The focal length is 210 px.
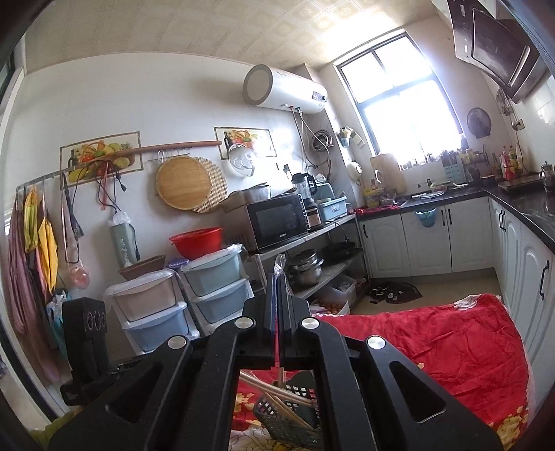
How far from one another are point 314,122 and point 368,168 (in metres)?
0.807

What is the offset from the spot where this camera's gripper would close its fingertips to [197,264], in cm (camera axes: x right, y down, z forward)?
(-36.0, 13.1, 79.9)

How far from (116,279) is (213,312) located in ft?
1.985

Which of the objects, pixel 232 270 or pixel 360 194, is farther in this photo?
pixel 360 194

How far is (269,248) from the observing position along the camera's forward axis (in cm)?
123.7

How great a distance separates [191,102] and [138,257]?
1.238 meters

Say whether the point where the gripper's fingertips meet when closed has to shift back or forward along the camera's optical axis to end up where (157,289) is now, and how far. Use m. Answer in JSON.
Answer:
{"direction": "forward", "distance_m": 0.693}

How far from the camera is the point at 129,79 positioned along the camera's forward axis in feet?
3.416

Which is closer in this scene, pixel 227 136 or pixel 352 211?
pixel 227 136

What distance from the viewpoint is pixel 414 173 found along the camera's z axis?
1853 mm

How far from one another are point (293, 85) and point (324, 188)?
1.021 m

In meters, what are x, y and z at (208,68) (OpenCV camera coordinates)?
(-0.639, -1.522, 1.521)

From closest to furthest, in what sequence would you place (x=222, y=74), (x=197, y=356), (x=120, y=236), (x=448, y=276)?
(x=197, y=356), (x=120, y=236), (x=448, y=276), (x=222, y=74)

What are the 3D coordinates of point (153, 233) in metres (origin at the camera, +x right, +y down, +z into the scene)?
(-0.731, 0.030, 1.123)

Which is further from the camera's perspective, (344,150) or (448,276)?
(344,150)

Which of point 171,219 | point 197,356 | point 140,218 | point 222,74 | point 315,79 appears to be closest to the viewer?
point 197,356

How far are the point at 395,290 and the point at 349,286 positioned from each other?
19.52 inches

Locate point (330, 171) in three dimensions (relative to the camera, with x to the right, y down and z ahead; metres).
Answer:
(0.593, -0.625, 2.215)

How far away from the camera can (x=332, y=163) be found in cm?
220.3

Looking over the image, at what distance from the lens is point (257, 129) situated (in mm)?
1787

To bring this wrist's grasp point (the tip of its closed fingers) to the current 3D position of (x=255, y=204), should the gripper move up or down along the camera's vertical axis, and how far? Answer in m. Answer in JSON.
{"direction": "up", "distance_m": 0.172}

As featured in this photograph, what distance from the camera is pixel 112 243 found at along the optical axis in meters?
0.952

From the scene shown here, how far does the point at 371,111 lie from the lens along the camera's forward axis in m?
2.073

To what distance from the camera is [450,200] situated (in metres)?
1.226

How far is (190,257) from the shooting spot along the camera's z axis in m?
1.019

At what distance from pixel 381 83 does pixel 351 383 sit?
2816 millimetres

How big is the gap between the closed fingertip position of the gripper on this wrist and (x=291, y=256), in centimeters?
168.3
